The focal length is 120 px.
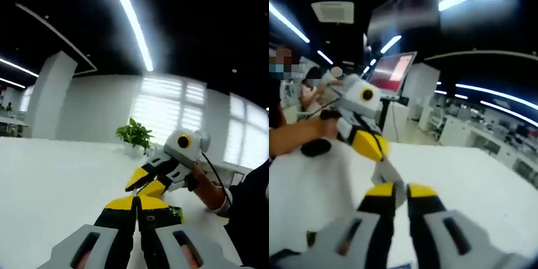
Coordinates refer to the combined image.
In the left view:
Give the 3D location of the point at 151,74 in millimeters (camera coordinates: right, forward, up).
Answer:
(430, 2721, 1534)

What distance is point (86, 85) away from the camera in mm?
3145

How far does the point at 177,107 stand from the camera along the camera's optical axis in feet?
8.23

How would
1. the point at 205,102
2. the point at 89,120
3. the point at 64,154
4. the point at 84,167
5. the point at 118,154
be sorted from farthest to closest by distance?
the point at 89,120 → the point at 205,102 → the point at 118,154 → the point at 64,154 → the point at 84,167

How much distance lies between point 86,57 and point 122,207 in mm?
3156

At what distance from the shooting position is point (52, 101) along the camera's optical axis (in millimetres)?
2118

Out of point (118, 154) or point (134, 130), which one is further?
point (134, 130)

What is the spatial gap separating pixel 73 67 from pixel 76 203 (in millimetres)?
3182

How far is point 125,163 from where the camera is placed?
0.78 meters

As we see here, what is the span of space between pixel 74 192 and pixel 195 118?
267.1 centimetres

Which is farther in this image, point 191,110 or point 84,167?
point 191,110

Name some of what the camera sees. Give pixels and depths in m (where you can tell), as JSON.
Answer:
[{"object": "white table", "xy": [22, 179]}, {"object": "potted plant", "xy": [133, 134], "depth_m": 1.114}, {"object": "green packet", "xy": [176, 212], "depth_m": 0.274}]

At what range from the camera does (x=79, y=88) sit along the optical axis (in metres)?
3.19

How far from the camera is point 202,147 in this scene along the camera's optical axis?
0.692 ft

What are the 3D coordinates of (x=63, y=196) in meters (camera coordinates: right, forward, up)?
(-0.179, 0.229, -0.152)

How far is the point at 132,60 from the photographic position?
242.7 cm

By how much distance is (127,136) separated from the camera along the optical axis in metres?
1.15

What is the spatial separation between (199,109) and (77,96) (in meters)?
3.36
